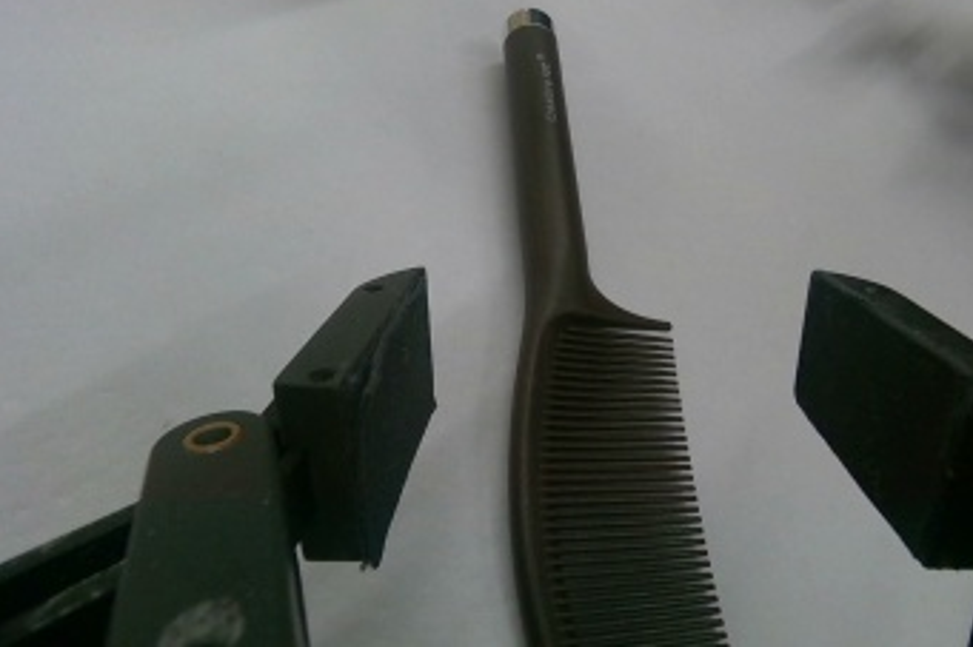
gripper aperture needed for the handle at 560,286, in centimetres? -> 1.8cm
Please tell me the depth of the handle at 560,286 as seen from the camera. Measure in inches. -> 6.6in
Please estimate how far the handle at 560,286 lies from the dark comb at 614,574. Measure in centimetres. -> 7.3cm
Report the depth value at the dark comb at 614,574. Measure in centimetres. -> 14.5cm
